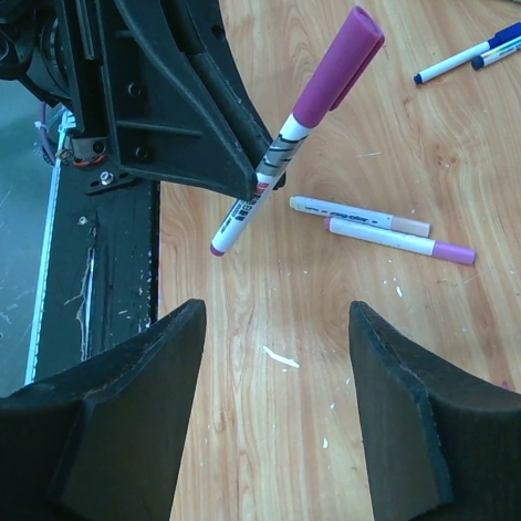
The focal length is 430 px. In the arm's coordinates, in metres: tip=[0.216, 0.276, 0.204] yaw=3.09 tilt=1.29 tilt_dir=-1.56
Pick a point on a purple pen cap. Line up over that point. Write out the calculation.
Purple pen cap: at (360, 39)
Where the gripper would land: (346, 382)
Gap right in the picture: about 0.038 m
Gap up in the picture: about 0.066 m
Picture right, in the arm's axes = (cos(yaw), sin(yaw)) = (cos(3.09), sin(3.09)) = (-0.999, 0.052)
Picture up, in the arm's axes = (-sin(yaw), cos(yaw)) = (-0.052, -0.999)
Move = gap right * picture right + gap up * picture up = 0.038 * (-0.999, 0.052) + 0.066 * (-0.052, -0.999) = (-0.041, -0.064) m
New position = tip + move = (0.216, 0.276) + (-0.041, -0.064) = (0.175, 0.212) m
Distance to move = sqrt((-0.041)^2 + (-0.064)^2) = 0.076 m
Lined up before the move (within 0.02 m)? 0.076 >= 0.02, so no
